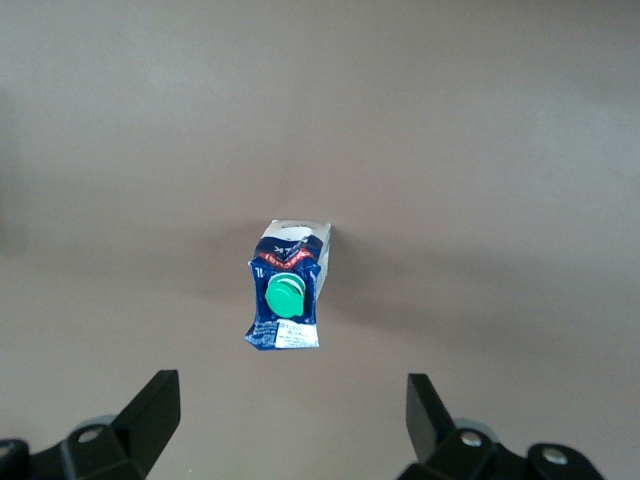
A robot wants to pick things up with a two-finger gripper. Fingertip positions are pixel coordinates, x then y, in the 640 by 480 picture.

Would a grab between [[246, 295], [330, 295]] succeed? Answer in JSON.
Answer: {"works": true}

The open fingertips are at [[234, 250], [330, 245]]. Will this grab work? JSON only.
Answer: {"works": false, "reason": "slips"}

